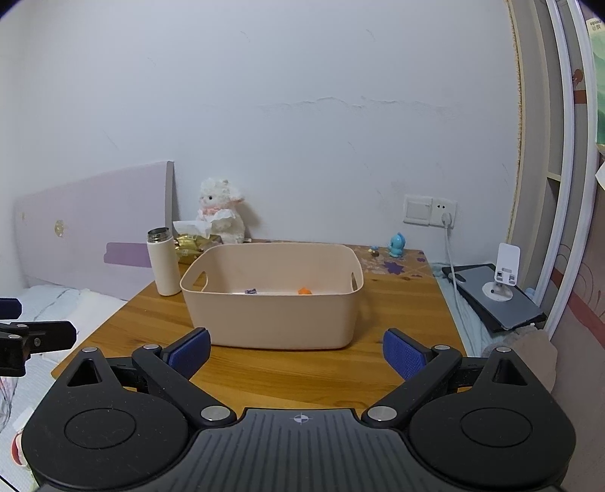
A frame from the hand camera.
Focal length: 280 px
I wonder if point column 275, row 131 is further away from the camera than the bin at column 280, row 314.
Yes
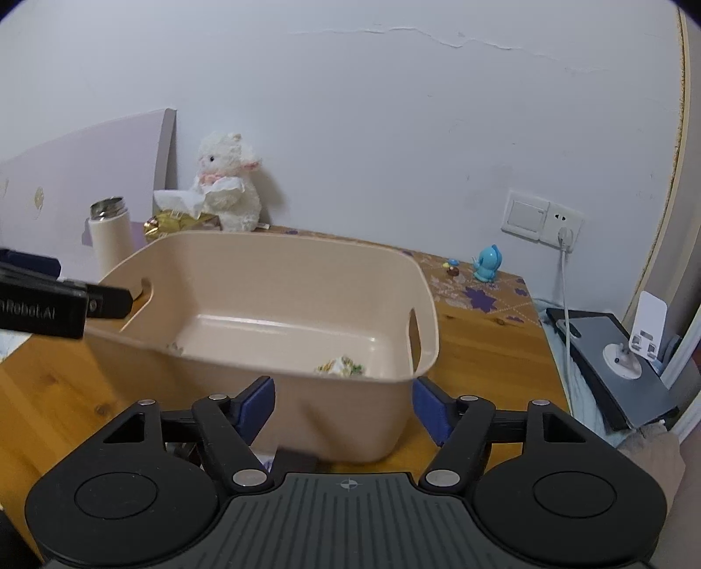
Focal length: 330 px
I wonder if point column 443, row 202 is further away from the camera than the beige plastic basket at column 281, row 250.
Yes
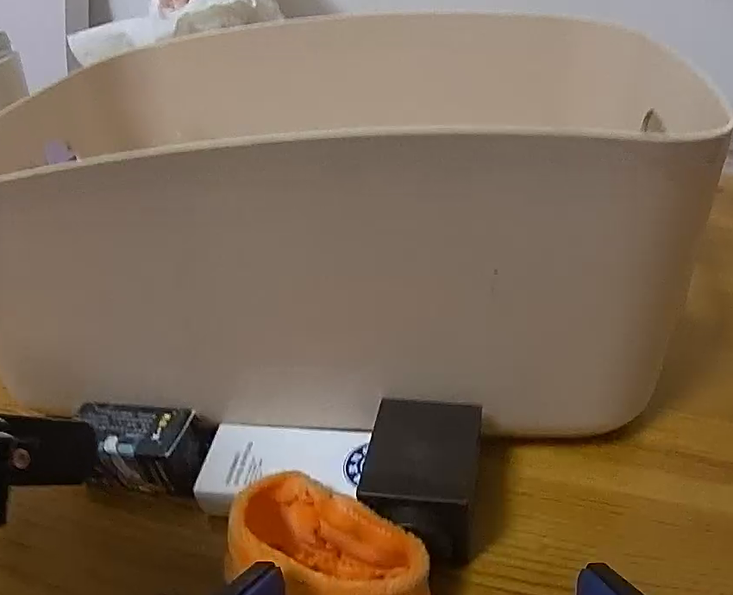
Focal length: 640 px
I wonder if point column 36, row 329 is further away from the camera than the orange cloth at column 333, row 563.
Yes
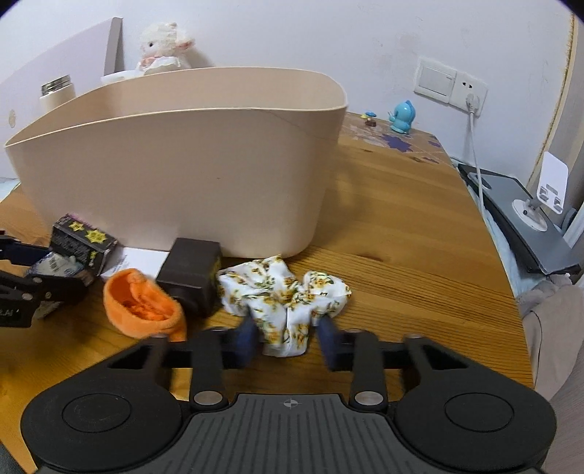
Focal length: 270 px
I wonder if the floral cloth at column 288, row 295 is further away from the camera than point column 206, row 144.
Yes
